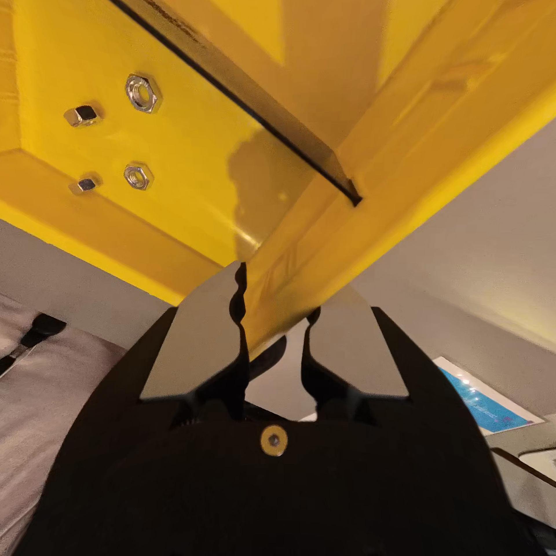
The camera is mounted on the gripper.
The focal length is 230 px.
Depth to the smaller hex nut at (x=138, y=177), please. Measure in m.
Around 0.175 m

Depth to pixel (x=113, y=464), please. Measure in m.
Around 0.050 m

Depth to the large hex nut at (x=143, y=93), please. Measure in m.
Around 0.143 m

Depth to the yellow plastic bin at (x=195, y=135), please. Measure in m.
Around 0.155 m

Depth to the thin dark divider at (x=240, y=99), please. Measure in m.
Around 0.079 m

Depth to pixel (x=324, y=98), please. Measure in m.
Around 0.132 m

